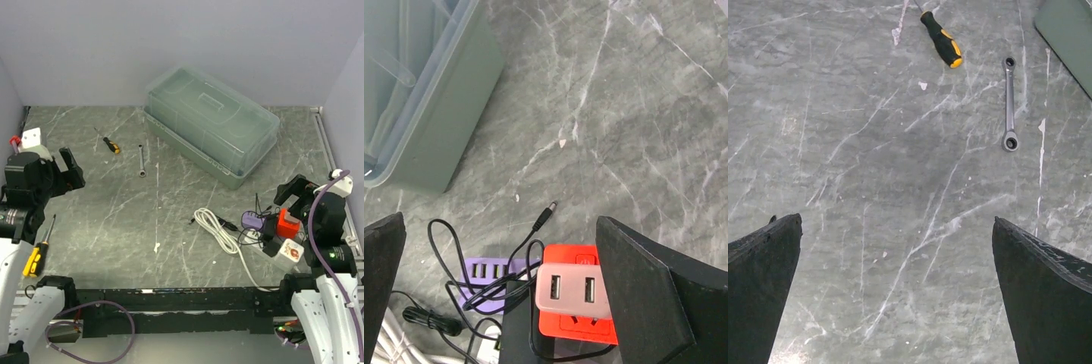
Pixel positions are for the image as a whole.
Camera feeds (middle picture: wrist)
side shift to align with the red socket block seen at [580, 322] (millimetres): right: 47
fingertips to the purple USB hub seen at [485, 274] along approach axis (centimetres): 4.8
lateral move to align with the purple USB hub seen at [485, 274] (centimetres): left: 2.0
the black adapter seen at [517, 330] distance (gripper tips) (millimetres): 123
